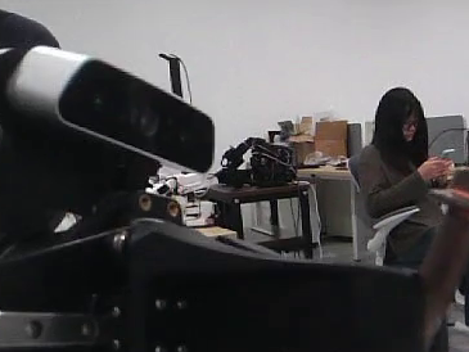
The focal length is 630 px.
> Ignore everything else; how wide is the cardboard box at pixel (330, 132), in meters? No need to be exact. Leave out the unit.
0.27
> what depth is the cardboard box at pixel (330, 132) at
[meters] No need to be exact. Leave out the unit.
5.15
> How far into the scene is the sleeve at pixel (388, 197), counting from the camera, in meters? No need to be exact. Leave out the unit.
3.03
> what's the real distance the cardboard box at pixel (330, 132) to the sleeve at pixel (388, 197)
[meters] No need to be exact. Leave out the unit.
2.27
